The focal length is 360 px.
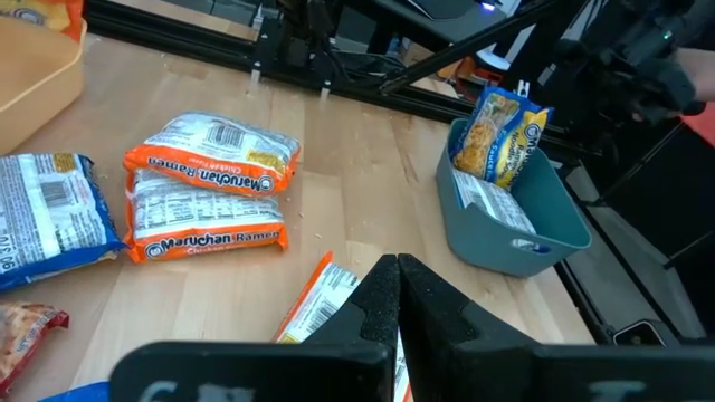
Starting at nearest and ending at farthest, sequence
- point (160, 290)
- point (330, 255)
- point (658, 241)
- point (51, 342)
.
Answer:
point (51, 342) < point (160, 290) < point (330, 255) < point (658, 241)

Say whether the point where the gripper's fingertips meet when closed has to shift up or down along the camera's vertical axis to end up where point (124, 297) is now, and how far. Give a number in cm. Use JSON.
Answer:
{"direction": "down", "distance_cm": 4.9}

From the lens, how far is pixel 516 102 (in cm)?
45.8

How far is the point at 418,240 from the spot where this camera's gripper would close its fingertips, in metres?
0.314

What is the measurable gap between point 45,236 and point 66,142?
0.489 feet

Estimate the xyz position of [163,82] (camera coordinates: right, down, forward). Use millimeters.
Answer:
(-255, -160, 464)

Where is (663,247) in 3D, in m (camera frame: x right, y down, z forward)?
(1.915, 0.266, 2.266)

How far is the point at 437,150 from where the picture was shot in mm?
582

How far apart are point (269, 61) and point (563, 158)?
0.609 meters

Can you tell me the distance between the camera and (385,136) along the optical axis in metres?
0.556

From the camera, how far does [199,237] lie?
0.957ft

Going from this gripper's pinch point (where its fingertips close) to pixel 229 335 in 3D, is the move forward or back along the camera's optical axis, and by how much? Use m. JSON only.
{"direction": "forward", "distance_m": 0.163}

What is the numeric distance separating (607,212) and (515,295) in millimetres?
2643

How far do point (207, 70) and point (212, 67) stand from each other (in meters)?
0.014

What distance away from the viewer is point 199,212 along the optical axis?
0.981 feet

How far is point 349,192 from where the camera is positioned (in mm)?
435

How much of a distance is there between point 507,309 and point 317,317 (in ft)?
0.743

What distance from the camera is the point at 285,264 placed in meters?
0.334

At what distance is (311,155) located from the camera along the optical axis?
46.1 centimetres

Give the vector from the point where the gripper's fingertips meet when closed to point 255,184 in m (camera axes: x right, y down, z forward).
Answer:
(-0.102, -0.037, 0.204)

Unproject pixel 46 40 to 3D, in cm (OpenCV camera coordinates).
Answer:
(-32.9, -17.2, 37.4)

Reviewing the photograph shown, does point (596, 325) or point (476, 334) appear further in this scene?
point (596, 325)

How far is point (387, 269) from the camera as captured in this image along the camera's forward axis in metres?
0.093

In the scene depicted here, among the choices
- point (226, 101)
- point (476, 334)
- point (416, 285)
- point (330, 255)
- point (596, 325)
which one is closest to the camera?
point (476, 334)

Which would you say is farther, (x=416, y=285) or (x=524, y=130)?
(x=524, y=130)

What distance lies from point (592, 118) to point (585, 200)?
2.177 meters
